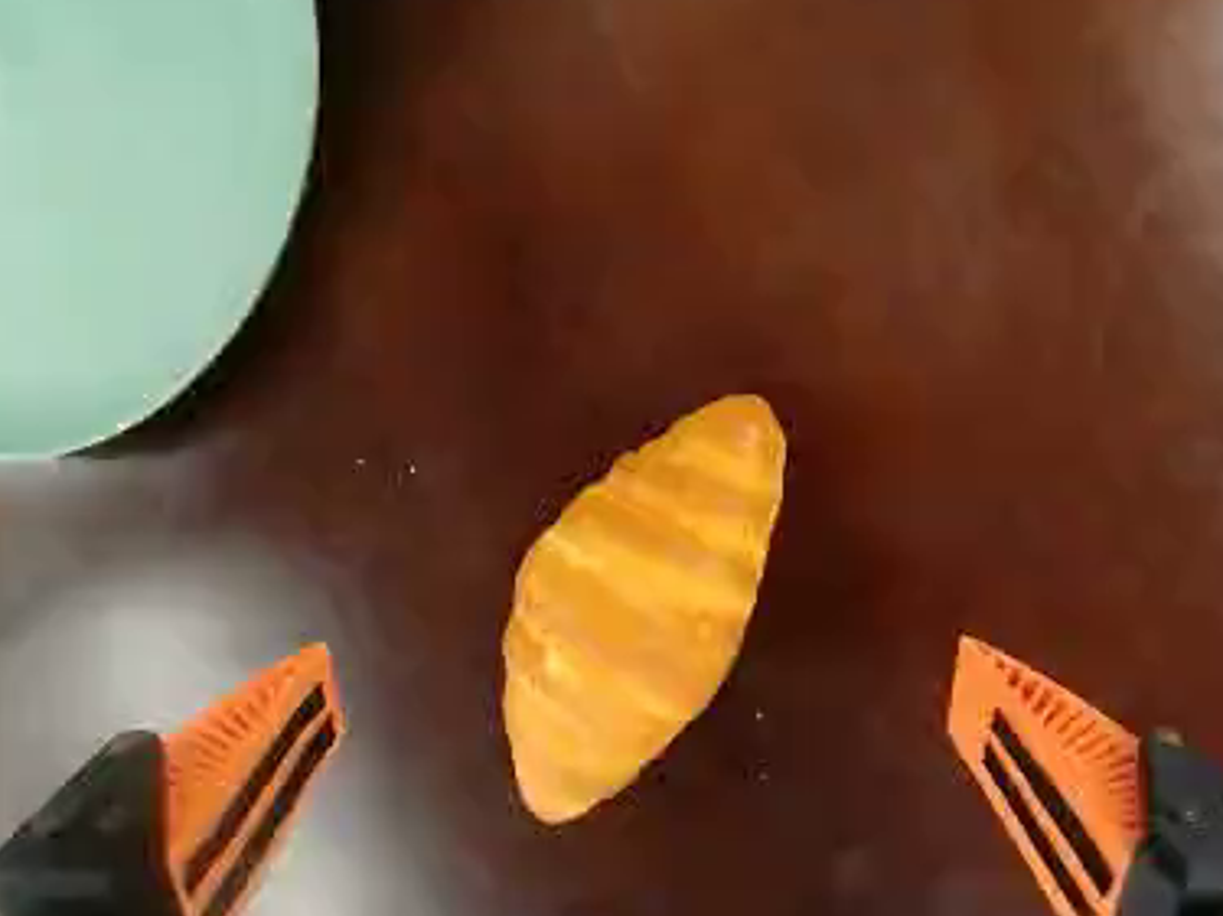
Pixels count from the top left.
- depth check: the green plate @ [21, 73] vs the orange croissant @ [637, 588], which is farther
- The green plate
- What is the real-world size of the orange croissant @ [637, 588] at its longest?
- Approx. 11 centimetres
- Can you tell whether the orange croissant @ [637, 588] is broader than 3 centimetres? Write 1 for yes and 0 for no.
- 1
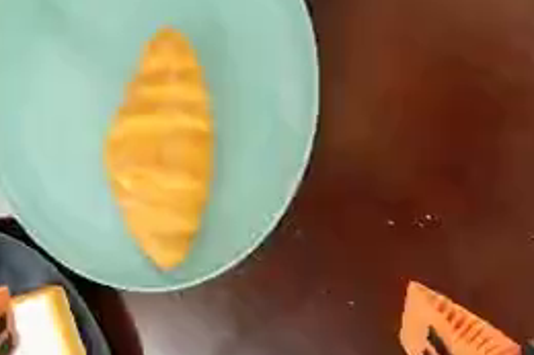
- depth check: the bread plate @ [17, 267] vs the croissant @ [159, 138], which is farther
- The bread plate
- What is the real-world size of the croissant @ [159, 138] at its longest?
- Approx. 13 centimetres
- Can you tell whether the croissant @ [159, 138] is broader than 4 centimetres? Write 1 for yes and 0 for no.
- 1
